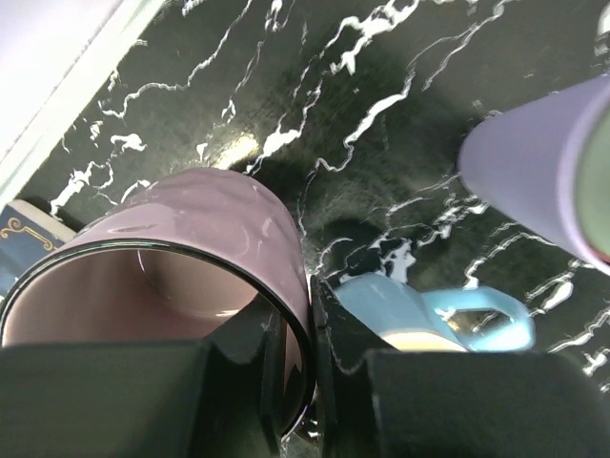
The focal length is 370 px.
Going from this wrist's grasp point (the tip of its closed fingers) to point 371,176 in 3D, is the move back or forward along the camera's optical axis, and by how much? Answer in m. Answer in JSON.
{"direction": "forward", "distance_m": 0.111}

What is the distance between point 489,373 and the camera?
3.3 cm

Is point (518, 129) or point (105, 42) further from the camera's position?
point (105, 42)

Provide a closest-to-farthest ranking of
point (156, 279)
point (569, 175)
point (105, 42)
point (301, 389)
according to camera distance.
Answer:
point (301, 389)
point (569, 175)
point (156, 279)
point (105, 42)

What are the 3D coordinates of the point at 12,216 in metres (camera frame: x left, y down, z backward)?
(0.200, -0.011, -0.250)

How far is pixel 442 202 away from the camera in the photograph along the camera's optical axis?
0.265 m

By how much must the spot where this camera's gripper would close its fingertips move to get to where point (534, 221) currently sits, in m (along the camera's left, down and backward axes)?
(-0.106, -0.024, -0.019)

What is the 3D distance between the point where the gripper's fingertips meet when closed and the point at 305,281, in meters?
0.018

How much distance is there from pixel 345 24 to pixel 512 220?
7.06 inches

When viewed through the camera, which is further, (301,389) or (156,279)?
(156,279)

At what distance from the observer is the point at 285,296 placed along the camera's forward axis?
0.102 meters

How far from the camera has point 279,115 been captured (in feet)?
0.821

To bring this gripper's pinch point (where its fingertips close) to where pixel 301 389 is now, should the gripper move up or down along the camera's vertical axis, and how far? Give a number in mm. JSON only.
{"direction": "down", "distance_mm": 29}

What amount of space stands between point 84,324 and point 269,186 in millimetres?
156

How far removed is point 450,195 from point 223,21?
0.629ft

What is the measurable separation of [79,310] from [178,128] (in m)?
0.159

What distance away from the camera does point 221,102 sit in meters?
0.248

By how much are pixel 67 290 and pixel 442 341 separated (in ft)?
0.493

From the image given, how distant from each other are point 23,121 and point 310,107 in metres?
0.194

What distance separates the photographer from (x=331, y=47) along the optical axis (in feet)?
0.789

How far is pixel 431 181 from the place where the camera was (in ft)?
0.857

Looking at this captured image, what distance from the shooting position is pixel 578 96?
0.477 ft

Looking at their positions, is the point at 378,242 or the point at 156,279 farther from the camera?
the point at 378,242

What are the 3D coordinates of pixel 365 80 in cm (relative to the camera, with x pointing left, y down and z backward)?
(-3.9, -10.1, -24.5)

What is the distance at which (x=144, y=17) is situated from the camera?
0.775 feet

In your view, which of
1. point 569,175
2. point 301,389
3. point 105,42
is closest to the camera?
point 301,389

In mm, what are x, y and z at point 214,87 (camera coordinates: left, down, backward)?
(61, -96, -246)
